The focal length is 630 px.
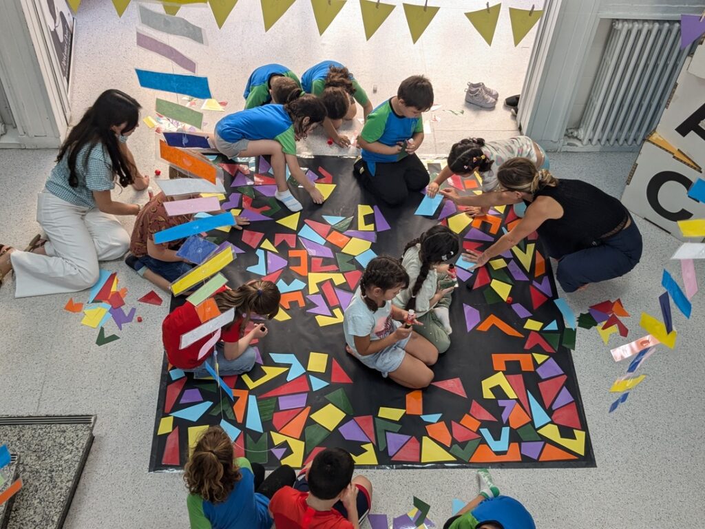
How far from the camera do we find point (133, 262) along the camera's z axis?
3.21 meters

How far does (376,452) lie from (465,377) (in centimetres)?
57

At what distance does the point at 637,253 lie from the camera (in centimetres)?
318

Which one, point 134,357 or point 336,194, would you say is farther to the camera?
point 336,194

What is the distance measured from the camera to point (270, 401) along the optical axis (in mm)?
2760

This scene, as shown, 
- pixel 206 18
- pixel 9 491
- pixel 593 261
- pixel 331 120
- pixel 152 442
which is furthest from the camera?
pixel 206 18

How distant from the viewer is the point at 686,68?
10.7 feet

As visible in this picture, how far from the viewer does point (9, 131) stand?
3.78 meters

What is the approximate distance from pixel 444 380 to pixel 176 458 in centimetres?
122

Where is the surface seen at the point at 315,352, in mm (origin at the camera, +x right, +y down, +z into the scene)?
(-173, 413, 2955)

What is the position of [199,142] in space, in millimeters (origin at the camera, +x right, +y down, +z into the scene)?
(-901, -719, 3695)

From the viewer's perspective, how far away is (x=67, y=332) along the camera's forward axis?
2963 mm

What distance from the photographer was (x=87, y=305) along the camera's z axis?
308 cm

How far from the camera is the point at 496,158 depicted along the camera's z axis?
3.35 meters

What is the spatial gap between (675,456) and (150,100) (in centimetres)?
364

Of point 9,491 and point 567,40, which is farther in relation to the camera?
point 567,40

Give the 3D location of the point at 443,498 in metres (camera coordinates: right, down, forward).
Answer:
(0.37, 0.94, 2.52)

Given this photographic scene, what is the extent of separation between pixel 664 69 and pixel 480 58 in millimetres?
1419

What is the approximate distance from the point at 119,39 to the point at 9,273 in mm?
2268

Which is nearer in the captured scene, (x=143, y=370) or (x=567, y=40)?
(x=143, y=370)

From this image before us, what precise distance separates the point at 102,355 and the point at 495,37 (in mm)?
3830

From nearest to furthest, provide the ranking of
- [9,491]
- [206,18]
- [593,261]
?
1. [9,491]
2. [593,261]
3. [206,18]

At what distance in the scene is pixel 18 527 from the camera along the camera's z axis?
7.60 ft
